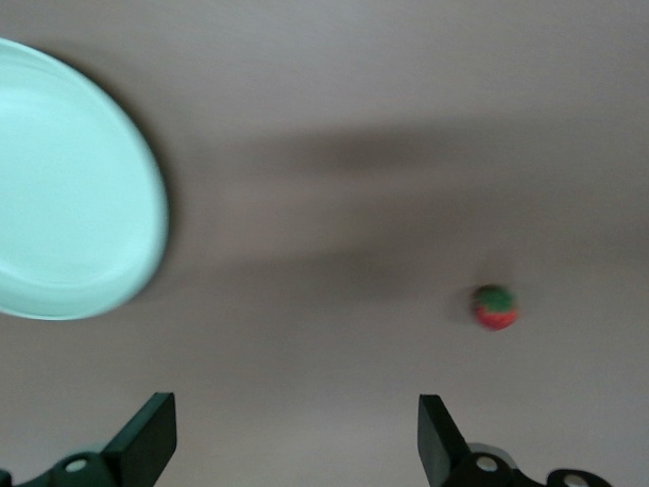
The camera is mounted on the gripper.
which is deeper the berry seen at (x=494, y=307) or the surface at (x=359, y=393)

The surface at (x=359, y=393).

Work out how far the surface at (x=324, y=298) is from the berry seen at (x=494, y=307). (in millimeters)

Approximately 132 mm.

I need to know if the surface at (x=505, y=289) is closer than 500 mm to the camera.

Yep.

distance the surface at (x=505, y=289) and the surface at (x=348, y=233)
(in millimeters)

Approximately 131 mm.

